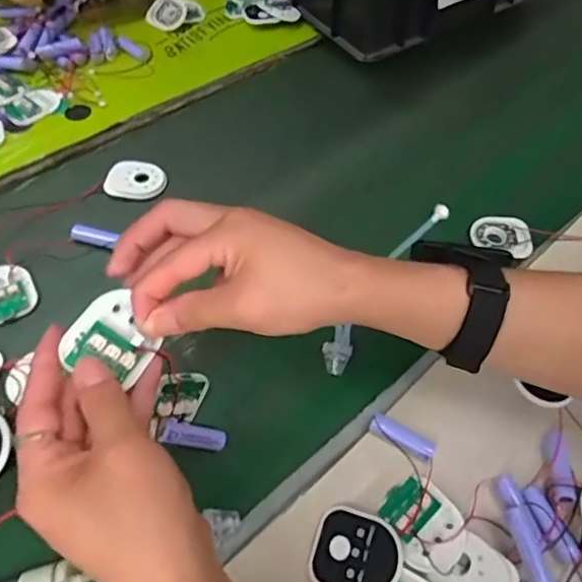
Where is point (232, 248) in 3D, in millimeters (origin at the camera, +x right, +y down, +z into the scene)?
(-33, -25, 323)

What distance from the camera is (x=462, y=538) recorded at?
38.2 cm

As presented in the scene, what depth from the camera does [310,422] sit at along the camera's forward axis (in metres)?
0.465

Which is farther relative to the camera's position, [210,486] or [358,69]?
[358,69]

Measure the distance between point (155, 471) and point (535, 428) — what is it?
11.08 inches

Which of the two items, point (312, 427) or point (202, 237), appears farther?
point (312, 427)

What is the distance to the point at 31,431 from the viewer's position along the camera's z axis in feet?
1.021

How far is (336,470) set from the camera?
42.2cm

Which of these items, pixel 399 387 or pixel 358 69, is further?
pixel 358 69

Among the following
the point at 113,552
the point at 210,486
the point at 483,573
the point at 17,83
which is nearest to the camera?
the point at 113,552

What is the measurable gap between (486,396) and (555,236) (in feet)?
0.613

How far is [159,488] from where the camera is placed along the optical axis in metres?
0.296

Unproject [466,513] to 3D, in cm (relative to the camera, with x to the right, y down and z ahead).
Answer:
(12.2, 15.1, 40.1)

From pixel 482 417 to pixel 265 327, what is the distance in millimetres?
208

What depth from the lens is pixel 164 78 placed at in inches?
27.28

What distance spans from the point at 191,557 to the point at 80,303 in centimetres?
28.6

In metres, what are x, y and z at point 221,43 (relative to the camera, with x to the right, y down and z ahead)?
(-0.092, -0.333, 0.737)

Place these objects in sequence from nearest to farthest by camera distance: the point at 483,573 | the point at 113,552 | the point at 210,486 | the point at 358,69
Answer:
the point at 113,552
the point at 483,573
the point at 210,486
the point at 358,69

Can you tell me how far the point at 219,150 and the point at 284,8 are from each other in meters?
0.221

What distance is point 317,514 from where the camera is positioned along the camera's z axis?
409 millimetres

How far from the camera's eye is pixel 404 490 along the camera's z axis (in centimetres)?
40.4

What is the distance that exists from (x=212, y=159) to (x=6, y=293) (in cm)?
39.9

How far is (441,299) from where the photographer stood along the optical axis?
335 millimetres
